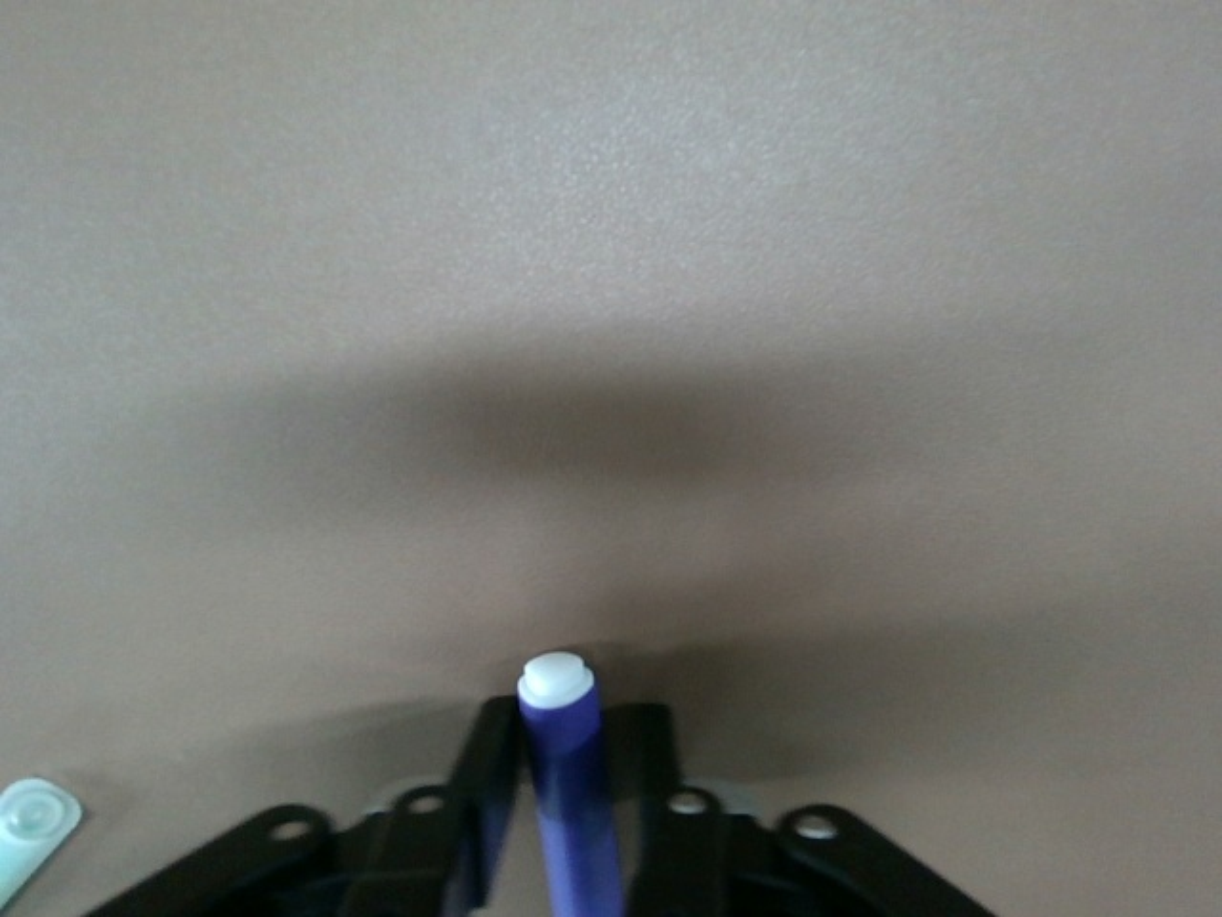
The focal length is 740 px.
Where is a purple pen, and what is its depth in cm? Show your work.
Position in the image: (558, 692)
Edge pixels: (535, 792), (605, 781)
Apparent size = sqrt((605 - 535)^2 + (792 - 781)^2) = 71 px
Physical size: about 1.4 cm
Distance = focal length * physical size / apparent size = 740 * 1.4 / 71 = 14.6 cm
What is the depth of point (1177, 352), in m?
0.136
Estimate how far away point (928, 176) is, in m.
0.130
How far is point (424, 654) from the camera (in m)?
0.152
